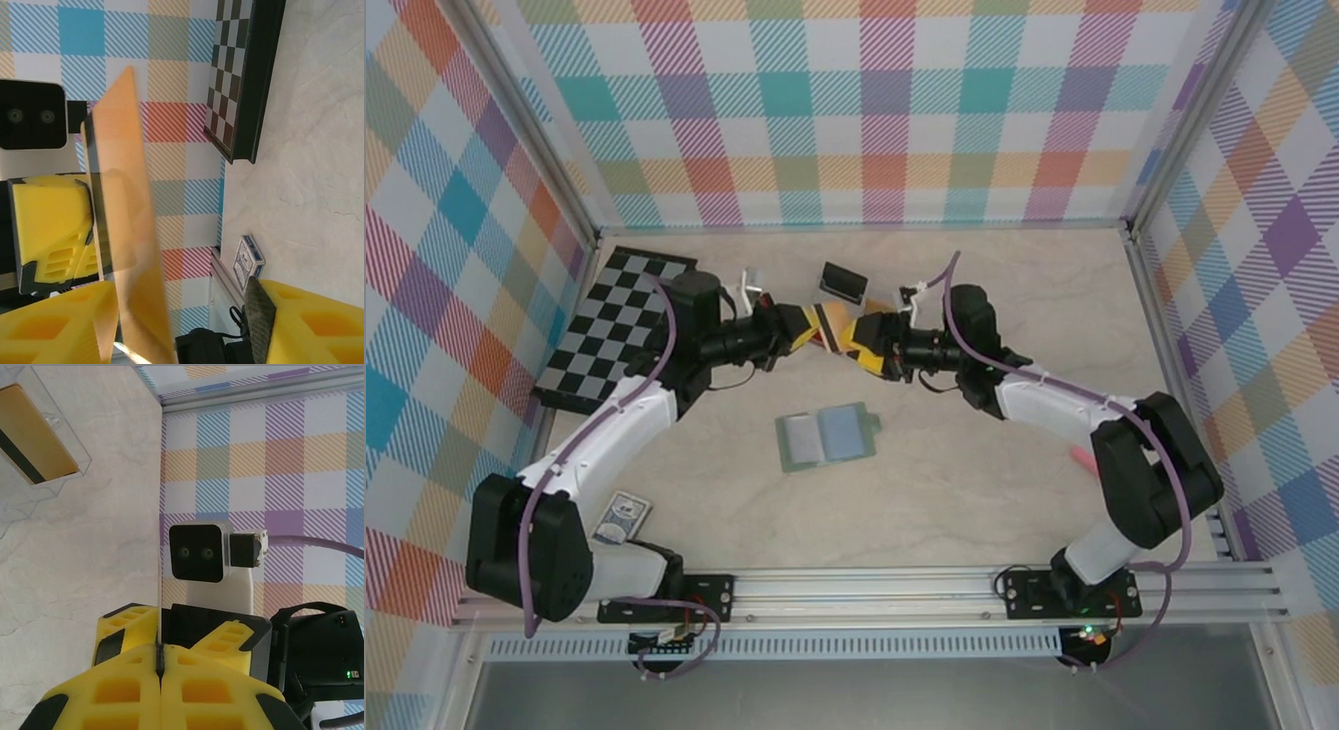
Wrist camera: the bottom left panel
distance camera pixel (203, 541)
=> About 0.205 m.
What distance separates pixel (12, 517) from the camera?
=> About 0.314 m.
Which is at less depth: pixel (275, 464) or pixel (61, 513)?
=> Pixel (61, 513).
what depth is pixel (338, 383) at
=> About 0.692 m.
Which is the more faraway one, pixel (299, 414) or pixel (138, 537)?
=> Pixel (299, 414).
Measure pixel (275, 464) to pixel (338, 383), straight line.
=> About 0.213 m.
